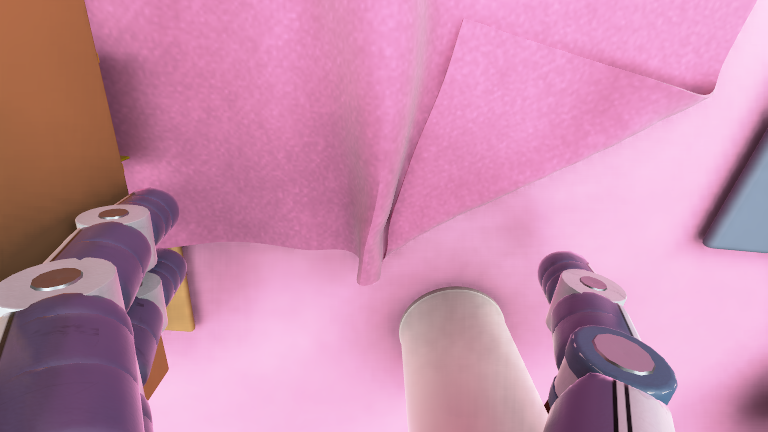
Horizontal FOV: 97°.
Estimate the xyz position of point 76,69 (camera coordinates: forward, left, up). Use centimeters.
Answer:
(9.2, 8.3, 4.0)

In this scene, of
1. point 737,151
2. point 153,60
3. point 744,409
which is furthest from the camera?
point 744,409

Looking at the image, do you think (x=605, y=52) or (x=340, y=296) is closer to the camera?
(x=605, y=52)

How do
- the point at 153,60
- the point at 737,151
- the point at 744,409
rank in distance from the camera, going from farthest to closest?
the point at 744,409 > the point at 737,151 > the point at 153,60

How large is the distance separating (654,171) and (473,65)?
93 mm

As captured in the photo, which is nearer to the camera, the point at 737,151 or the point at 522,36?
the point at 522,36

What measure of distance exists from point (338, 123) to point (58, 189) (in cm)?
8.4

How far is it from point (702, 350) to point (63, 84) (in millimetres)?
303

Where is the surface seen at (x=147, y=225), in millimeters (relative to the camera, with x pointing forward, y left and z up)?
(95, 66, -3)

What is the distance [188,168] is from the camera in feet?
0.448

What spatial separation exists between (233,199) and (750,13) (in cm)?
20.7

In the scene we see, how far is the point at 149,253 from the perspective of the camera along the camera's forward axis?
0.091 m

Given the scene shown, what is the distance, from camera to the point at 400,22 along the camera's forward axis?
0.102 metres

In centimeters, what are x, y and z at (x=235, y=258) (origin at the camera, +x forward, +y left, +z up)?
(16.2, 7.0, -2.0)

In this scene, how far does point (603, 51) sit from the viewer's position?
0.408 feet

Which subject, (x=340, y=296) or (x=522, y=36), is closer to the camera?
(x=522, y=36)

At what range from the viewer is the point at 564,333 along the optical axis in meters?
0.090

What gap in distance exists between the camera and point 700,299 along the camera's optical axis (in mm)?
176

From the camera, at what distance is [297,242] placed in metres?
0.154

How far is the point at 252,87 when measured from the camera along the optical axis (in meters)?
0.128

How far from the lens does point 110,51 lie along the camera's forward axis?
117mm

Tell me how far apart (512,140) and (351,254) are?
86mm

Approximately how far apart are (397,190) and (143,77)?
0.102 m
